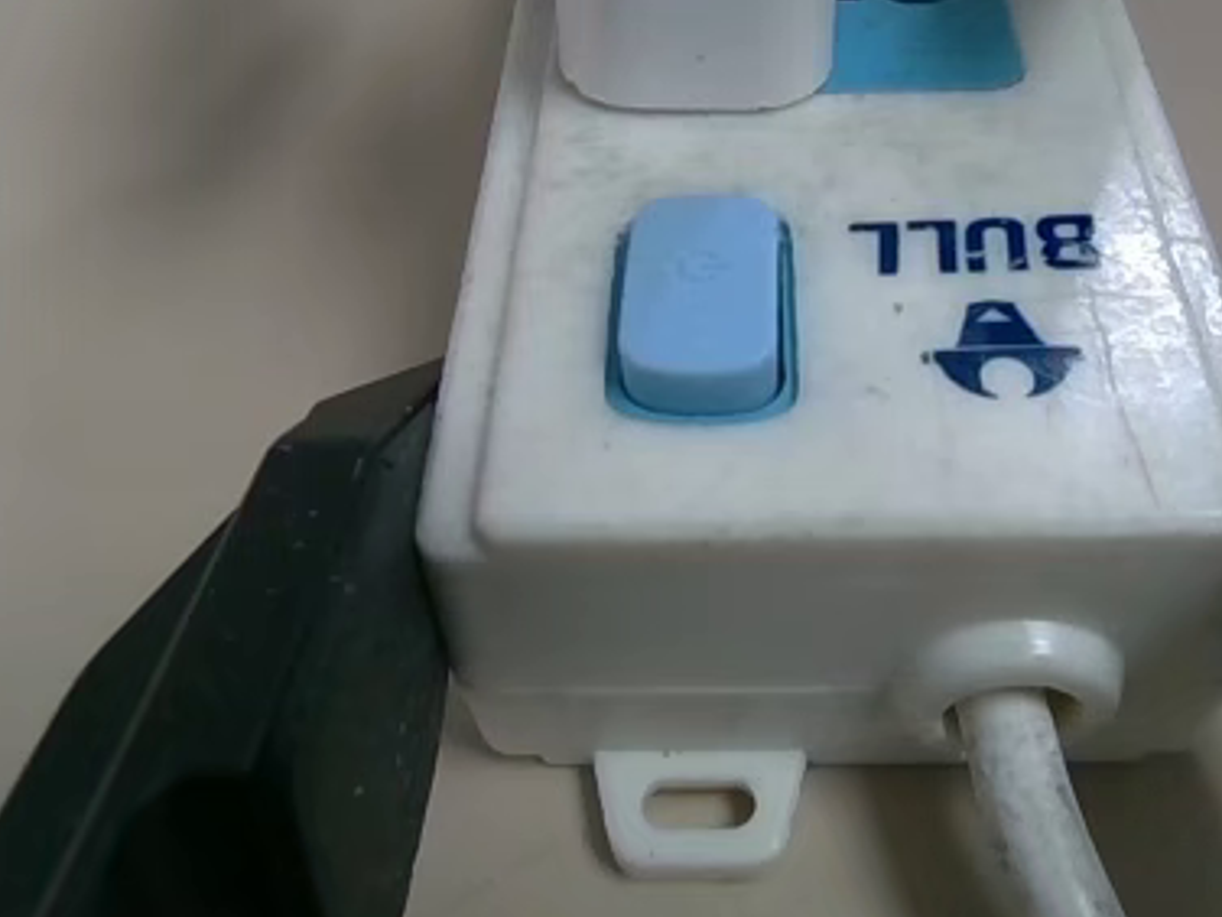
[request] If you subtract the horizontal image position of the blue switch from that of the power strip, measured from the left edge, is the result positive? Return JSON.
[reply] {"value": "yes"}
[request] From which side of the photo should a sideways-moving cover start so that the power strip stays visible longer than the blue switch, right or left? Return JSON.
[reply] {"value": "left"}
